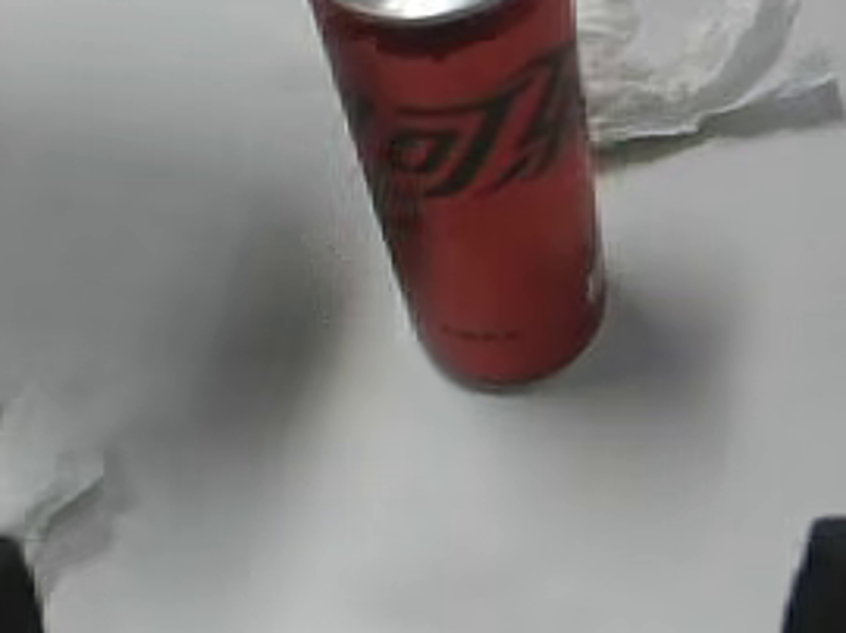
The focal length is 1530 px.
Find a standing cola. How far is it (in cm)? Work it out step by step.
Pixel: (459, 111)
Endpoints: (349, 127), (585, 99)
Size in pixels = √((585 - 349)² + (127 - 99)²) = 238 px
Real size ≈ 5.3 cm
Distance = focal length · real size / size in pixels = 1530 · 5.3 / 238 = 34.1 cm
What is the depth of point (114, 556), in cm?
40.5
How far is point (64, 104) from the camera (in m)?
0.50
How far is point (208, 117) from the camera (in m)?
0.48
